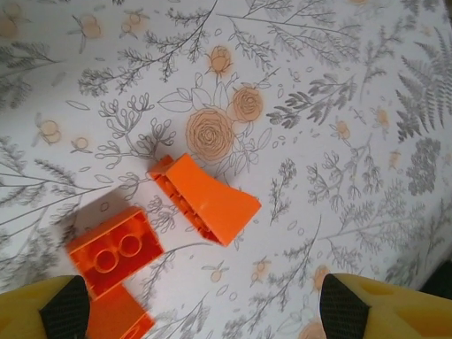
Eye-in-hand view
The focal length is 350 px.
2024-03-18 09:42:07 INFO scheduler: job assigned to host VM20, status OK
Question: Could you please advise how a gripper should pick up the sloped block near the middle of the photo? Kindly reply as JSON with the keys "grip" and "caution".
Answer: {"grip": "Close the fingers gently on two opposite, roughly parallel sides of the block", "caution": "Avoid pinching across the sloped face, as the fingers may slip"}

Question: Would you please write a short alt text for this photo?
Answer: Orange toy building blocks lie on a white surface printed with flowers and leafy sprigs, with gripper fingers at the lower edge.

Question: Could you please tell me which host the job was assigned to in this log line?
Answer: The job was assigned to host VM20.

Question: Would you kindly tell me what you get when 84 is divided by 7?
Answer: It is 12

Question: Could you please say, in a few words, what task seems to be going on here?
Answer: Apparently picking up toy blocks

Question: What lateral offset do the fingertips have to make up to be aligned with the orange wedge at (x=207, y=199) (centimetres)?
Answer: Right by 0.4 centimetres.

